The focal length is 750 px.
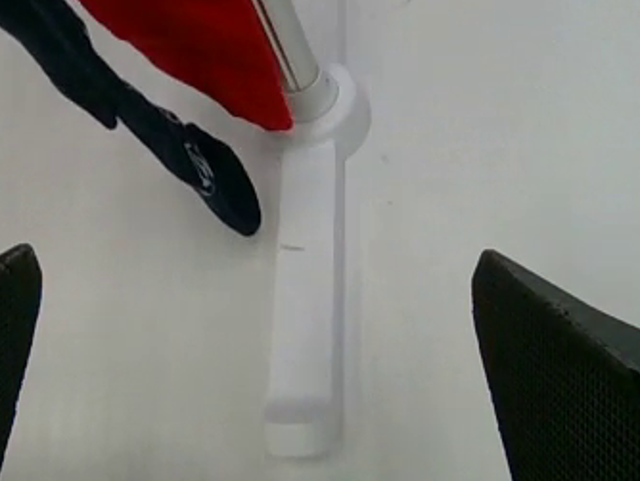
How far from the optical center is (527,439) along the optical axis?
12.3cm

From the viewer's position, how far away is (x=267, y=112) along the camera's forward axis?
350mm

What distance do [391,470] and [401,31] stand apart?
250 millimetres

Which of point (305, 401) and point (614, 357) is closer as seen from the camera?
point (614, 357)

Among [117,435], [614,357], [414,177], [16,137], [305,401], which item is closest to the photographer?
[614,357]

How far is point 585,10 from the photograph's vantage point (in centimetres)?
42.0

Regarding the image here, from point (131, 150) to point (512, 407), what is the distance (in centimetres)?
35.7

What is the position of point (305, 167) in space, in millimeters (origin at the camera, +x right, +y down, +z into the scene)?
(-8, -38, 385)

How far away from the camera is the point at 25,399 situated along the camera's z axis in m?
0.378

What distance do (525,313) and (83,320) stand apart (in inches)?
12.39

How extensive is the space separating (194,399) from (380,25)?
0.799 feet

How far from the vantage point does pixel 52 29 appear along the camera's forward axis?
0.836 feet

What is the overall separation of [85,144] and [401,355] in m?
0.239

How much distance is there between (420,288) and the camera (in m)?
0.361

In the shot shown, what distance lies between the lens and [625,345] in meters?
0.100

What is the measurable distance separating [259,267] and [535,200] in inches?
5.50

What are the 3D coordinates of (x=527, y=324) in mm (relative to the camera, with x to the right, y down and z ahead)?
(32, 13, 121)

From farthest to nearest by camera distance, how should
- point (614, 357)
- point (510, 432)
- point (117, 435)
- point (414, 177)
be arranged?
point (414, 177) > point (117, 435) > point (510, 432) > point (614, 357)

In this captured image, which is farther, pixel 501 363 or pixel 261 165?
pixel 261 165

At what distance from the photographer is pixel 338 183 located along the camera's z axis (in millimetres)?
382

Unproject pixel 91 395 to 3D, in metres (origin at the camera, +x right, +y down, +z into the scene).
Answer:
(-0.114, 0.077, 0.371)

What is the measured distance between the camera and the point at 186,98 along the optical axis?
0.455m

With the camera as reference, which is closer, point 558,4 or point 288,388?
point 288,388
